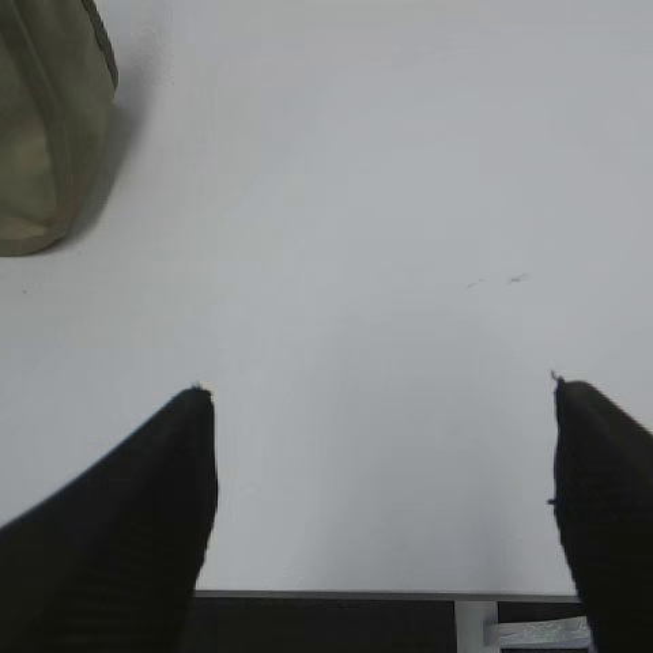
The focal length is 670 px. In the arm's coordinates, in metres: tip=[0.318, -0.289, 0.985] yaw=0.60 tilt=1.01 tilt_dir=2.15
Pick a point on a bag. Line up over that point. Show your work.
Bag: at (36, 68)
Going straight down, the gripper lands at: (370, 626)
Offset right in the picture ~ -0.180 m
Offset up in the picture ~ 0.263 m
Picture right, in the arm's axes = (cos(yaw), sin(yaw)) = (cos(0.60), sin(0.60)) = (0.825, 0.565)
Picture up, in the arm's axes = (-sin(yaw), cos(yaw)) = (-0.565, 0.825)
Move = offset right * picture right + offset up * picture up = -0.180 * (0.825, 0.565) + 0.263 * (-0.565, 0.825) = (-0.297, 0.115) m
New position = tip + move = (0.318, -0.289) + (-0.297, 0.115) = (0.021, -0.174) m
Distance to move = sqrt((-0.297)**2 + 0.115**2) = 0.318 m
Already lined up (within 0.02 m)? 0.318 >= 0.02, so no
